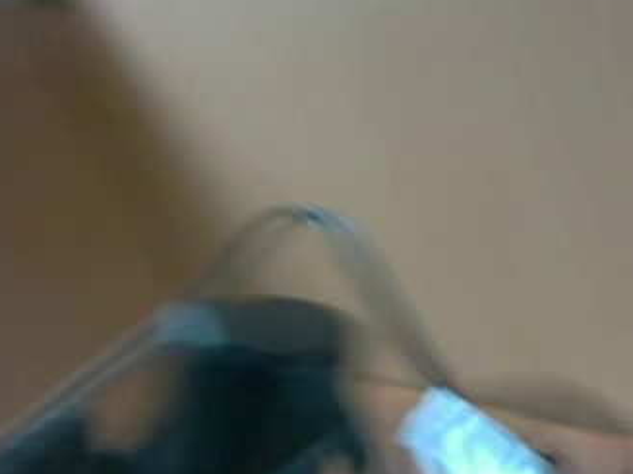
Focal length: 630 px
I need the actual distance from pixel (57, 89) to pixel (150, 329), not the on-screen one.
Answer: Just about 39.9 centimetres.
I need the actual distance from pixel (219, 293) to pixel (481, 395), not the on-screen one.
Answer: Just about 50.0 centimetres.
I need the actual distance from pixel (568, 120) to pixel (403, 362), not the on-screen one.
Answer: Just about 47.2 centimetres.
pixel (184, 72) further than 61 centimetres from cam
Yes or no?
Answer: Yes.
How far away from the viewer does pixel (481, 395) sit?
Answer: It's about 84.7 centimetres away.
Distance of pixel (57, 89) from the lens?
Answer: Maybe 97.4 centimetres.
